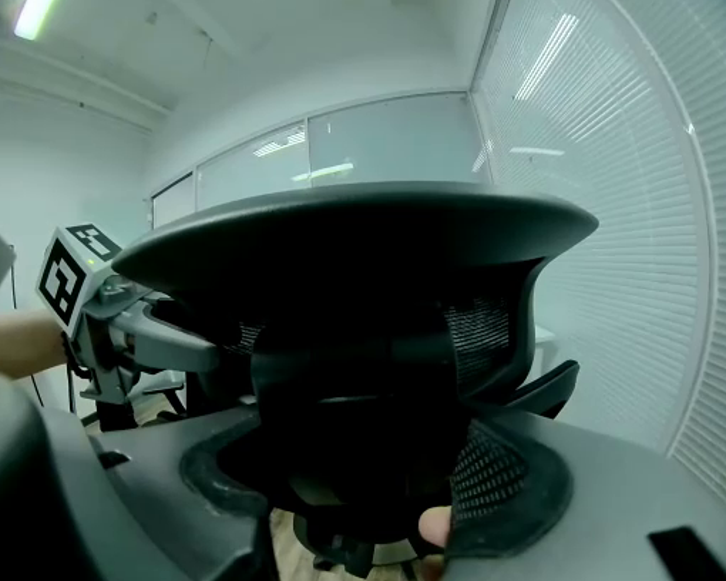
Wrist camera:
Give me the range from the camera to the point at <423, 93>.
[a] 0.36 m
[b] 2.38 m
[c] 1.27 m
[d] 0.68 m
[c] 1.27 m
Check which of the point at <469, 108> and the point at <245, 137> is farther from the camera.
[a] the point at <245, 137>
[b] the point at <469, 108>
[a] the point at <245, 137>
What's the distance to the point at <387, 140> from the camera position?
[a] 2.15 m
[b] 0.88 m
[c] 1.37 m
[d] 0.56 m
[c] 1.37 m
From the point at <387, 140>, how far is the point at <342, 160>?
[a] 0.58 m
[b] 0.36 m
[b] 0.36 m
